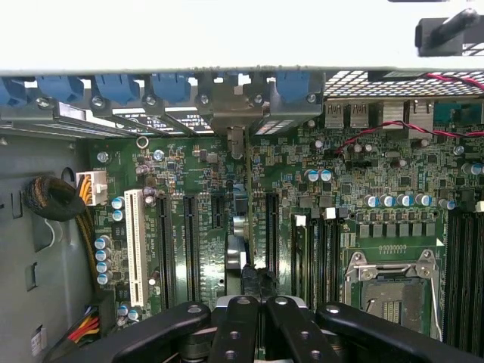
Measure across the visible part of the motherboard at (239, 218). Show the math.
Actual size ≈ 28.5 cm
Edges: (94, 213), (461, 227)
Size in the image = √((461 − 94)² + (227 − 213)²) = 367 px
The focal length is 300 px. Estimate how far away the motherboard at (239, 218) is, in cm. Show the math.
Depth = focal length × actual size / size in the image = 300 × 28.5 / 367 = 23.3 cm
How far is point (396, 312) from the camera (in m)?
0.237
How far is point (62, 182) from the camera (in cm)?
18.8
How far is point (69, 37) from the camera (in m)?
0.071
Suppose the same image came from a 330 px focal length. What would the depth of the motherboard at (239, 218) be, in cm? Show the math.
Depth = focal length × actual size / size in the image = 330 × 28.5 / 367 = 25.6 cm
